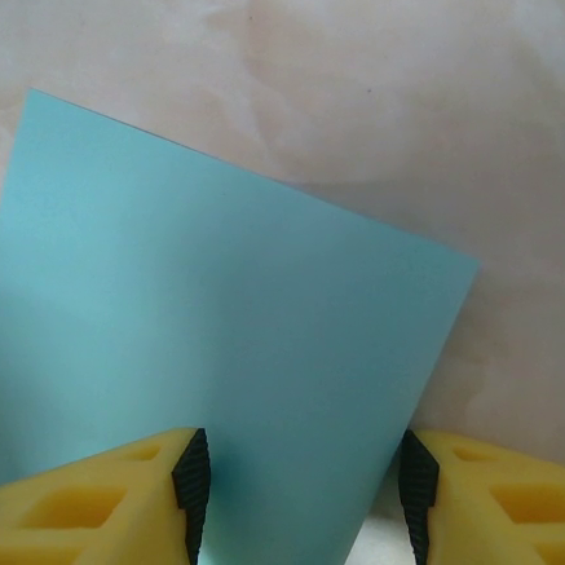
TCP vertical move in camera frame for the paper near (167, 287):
Up.
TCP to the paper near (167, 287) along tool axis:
1.9cm.
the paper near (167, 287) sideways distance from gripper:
2.7cm left.
